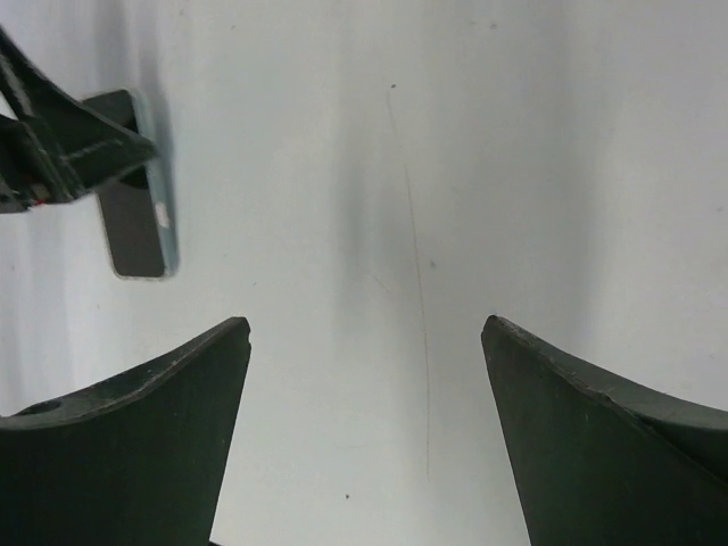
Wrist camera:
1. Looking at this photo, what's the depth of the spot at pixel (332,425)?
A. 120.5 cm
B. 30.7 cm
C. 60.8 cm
B
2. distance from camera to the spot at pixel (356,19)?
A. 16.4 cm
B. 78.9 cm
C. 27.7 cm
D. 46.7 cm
C
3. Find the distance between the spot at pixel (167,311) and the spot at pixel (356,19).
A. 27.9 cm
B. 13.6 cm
A
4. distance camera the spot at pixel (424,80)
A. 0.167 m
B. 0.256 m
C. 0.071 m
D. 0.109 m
B
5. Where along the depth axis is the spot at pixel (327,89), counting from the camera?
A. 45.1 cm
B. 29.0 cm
B
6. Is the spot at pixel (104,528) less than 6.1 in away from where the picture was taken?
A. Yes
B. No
A
